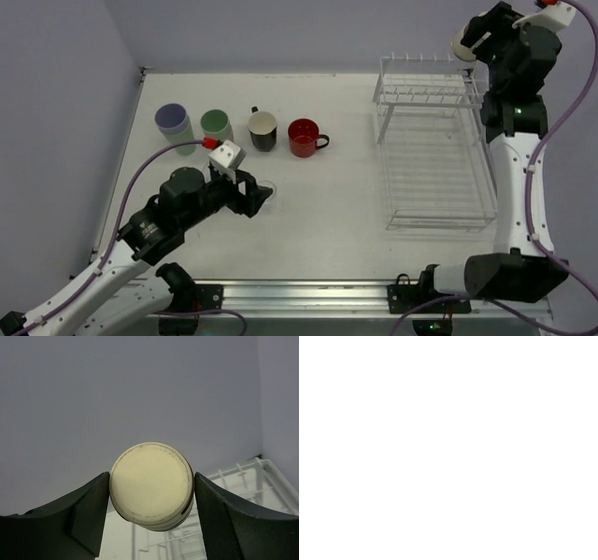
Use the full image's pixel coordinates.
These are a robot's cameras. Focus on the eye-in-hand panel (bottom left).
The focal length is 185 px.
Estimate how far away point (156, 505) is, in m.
0.128
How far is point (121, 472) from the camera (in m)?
0.137
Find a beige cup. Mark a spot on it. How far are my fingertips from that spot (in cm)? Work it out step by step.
Where the fingertips would meet: pixel (151, 473), depth ≈ 14.9 cm
Beige cup: pixel (151, 484), depth ≈ 13.2 cm
Forward = object depth − fingertip depth = 13.2 − 14.9 = -1.7 cm
Right of the fingertips ≈ 0.1 cm
Down from the fingertips ≈ 0.6 cm
Distance = √(forward² + right² + down²) = √((-1.7)² + 0.1² + 0.6²) = 1.8 cm
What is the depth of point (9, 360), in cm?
38.8
